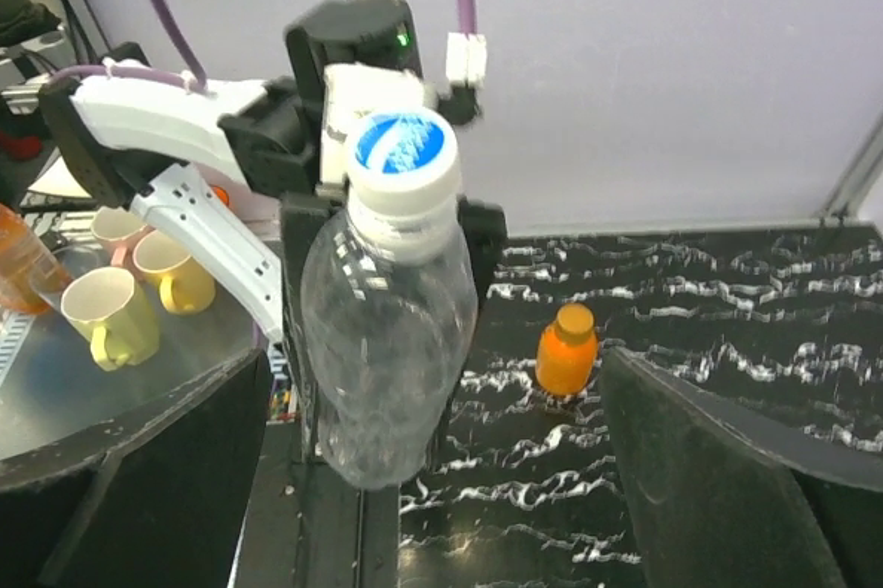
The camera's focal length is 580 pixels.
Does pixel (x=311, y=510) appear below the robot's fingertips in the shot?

Yes

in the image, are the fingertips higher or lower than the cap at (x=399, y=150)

Lower

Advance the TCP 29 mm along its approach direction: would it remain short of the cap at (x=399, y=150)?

Yes

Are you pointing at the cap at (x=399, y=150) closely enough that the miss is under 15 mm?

No

